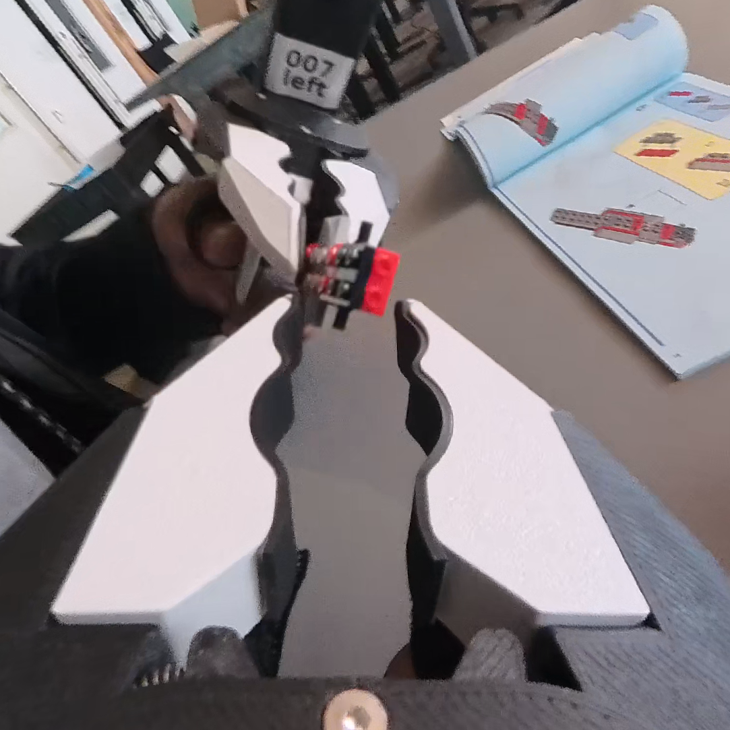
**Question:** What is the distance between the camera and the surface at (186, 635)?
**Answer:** 6.4 centimetres or so.

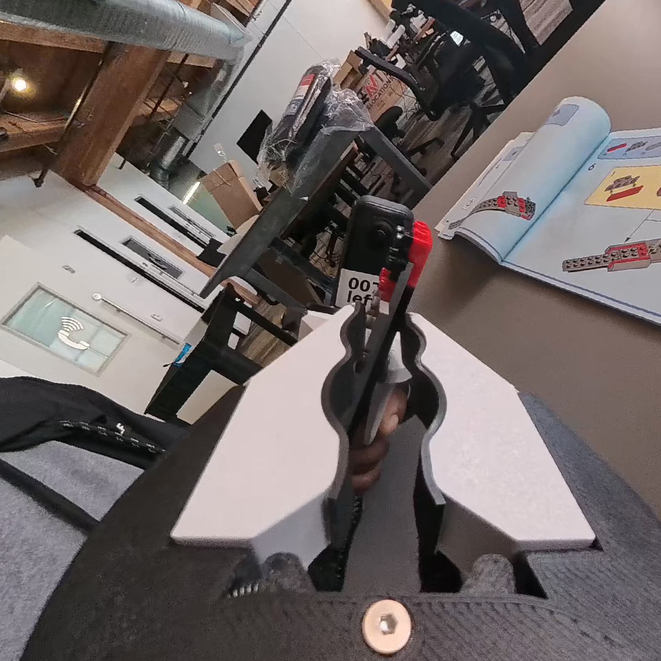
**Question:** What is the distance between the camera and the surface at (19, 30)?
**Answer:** 368.8 centimetres or so.

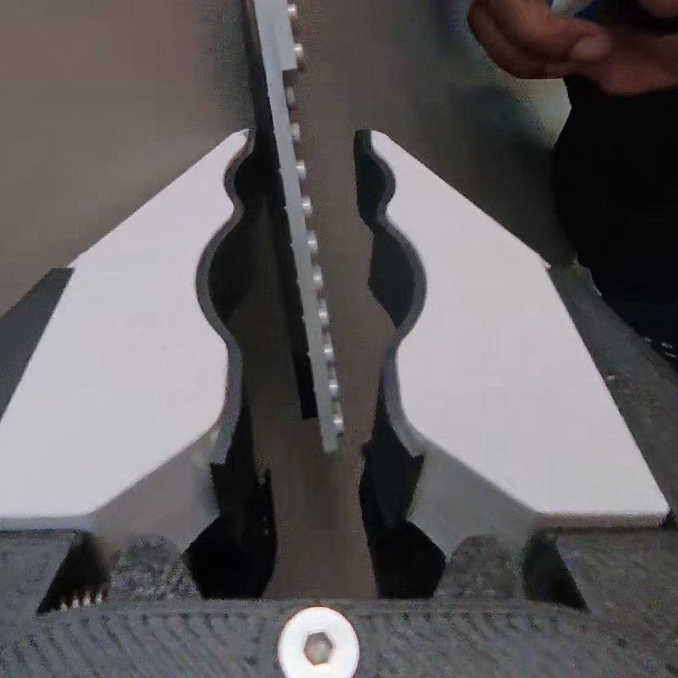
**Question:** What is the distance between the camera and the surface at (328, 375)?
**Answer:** 13.9 centimetres or so.

